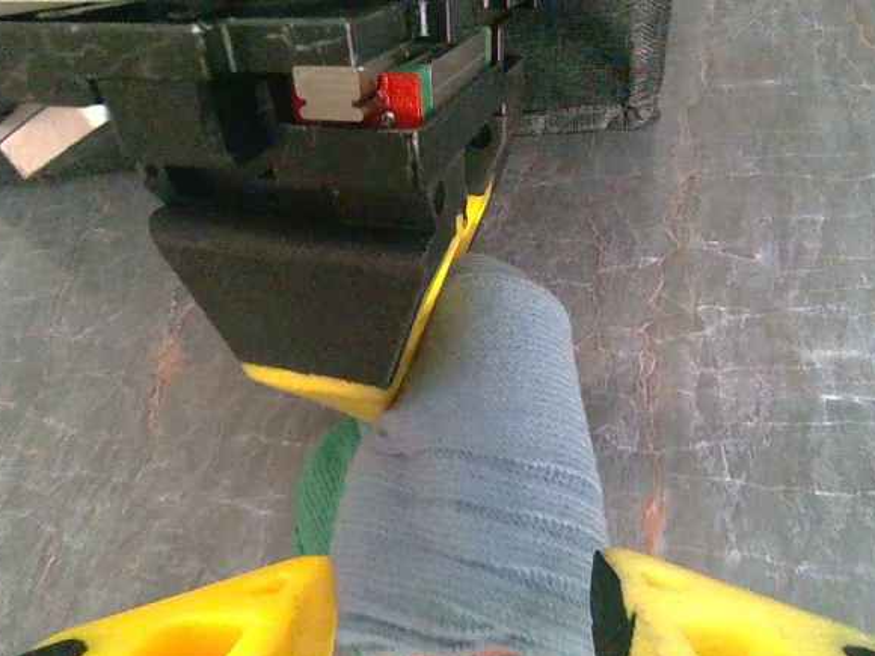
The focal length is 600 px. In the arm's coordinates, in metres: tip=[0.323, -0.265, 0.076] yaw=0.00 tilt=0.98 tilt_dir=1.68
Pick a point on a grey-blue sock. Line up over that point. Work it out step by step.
Grey-blue sock: pixel (475, 496)
Where the gripper would land: (480, 602)
Offset right in the picture ≈ 0.000 m
Offset up in the picture ≈ 0.019 m
Picture right, in the arm's axes = (cos(yaw), sin(yaw)) = (cos(0.00), sin(0.00)) = (1.000, 0.000)
Picture up, in the arm's axes = (-sin(yaw), cos(yaw)) = (0.000, 1.000)
Move = offset right × picture right + offset up × picture up = 0.000 × (1.000, 0.000) + 0.019 × (0.000, 1.000) = (0.000, 0.019) m
Target = tip + move = (0.323, -0.265) + (0.000, 0.019) = (0.323, -0.246) m
Distance to move = √(0.000² + 0.019²) = 0.019 m
Already lined up (within 0.02 m)? 0.019 < 0.02, so yes
